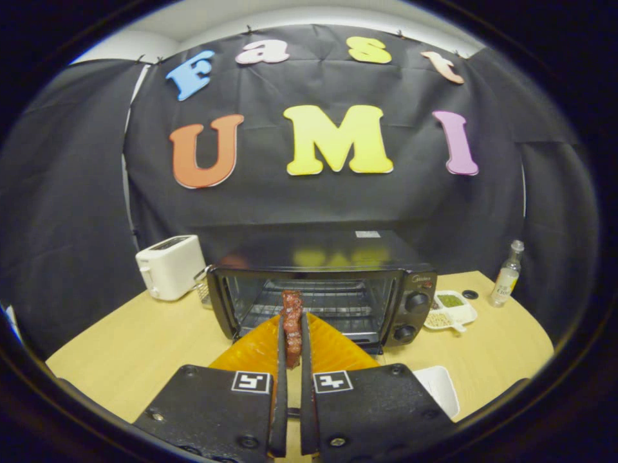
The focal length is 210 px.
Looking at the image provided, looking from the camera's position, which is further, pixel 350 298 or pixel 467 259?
pixel 467 259

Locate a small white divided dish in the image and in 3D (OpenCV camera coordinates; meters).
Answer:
[452, 308], at (0.355, 0.212, 0.376)

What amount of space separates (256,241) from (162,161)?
25.67 inches

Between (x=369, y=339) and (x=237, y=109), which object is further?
(x=237, y=109)

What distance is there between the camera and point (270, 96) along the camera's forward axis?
0.597m

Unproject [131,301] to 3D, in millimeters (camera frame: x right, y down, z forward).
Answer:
(-553, 254, 426)

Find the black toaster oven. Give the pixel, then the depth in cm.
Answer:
(321, 292), 48.1 cm

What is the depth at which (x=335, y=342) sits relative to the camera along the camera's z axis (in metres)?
0.101

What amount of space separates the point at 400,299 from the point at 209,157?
75.7 cm

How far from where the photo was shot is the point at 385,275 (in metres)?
0.259

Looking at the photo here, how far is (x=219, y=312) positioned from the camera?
0.964 ft

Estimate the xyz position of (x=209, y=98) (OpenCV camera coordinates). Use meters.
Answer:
(-0.391, -0.631, 0.597)

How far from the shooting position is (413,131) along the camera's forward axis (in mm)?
582

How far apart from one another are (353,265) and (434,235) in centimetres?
54.5

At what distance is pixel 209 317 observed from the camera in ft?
1.389

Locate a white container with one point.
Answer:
(442, 385)

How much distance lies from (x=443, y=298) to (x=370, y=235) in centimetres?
29.3

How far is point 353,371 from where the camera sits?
0.065 metres

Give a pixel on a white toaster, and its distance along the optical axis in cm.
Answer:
(170, 267), 47.0 cm

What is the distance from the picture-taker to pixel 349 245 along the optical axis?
367 mm

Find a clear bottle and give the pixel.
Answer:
(506, 273)

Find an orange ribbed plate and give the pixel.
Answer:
(334, 350)

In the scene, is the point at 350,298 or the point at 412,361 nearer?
the point at 412,361
